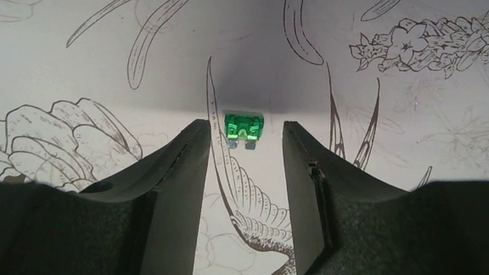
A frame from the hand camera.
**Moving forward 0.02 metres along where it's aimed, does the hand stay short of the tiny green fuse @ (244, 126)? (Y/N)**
N

